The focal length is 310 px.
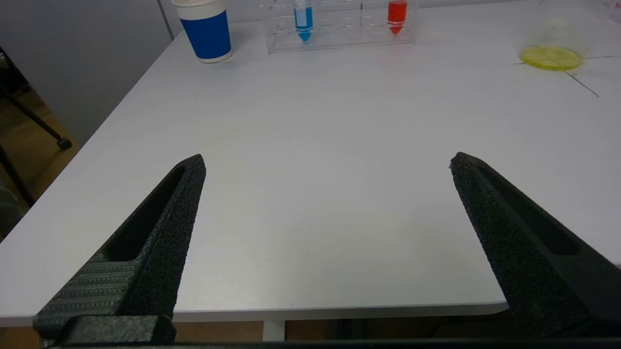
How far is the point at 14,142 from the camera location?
1824 millimetres

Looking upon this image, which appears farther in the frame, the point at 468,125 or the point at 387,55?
the point at 387,55

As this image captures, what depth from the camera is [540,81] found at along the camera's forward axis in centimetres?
40.2

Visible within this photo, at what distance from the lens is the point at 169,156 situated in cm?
35.7

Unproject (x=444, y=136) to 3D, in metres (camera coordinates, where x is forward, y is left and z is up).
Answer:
(0.340, -0.149, 0.038)

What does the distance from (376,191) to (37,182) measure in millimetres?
1915

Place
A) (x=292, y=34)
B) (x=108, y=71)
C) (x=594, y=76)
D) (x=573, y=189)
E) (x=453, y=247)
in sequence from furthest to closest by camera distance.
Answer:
(x=108, y=71) > (x=292, y=34) > (x=594, y=76) > (x=573, y=189) > (x=453, y=247)

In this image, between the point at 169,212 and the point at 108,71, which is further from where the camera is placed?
the point at 108,71

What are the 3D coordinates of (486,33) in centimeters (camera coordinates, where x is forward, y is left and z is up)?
(51.4, -29.7, 23.0)

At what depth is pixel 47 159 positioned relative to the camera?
1.69m

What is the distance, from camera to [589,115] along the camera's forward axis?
347 millimetres

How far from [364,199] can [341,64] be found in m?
0.27

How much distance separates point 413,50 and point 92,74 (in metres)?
0.77

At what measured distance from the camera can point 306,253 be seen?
0.25 metres

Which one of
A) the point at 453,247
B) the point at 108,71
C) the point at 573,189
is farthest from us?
the point at 108,71

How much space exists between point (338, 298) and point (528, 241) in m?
0.16

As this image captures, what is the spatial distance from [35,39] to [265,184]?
0.80 m

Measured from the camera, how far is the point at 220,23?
48.3 centimetres

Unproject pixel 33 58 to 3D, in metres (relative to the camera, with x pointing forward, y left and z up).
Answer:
(0.762, 0.673, 0.280)

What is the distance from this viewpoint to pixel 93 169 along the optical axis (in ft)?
1.15

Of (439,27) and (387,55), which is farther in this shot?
(439,27)

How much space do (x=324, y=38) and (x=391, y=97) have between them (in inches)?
8.04

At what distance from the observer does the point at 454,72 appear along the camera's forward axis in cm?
43.3
